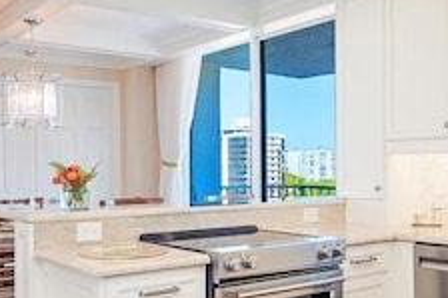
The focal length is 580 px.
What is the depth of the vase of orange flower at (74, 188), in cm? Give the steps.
Endpoints: (74, 162), (74, 210)
Actual span ≈ 25.9 cm
Span in pixels = 210 - 162 = 48 px
Distance from the camera = focal length × actual span / span in pixels = 580 × 25.9 / 48 = 313.0 cm
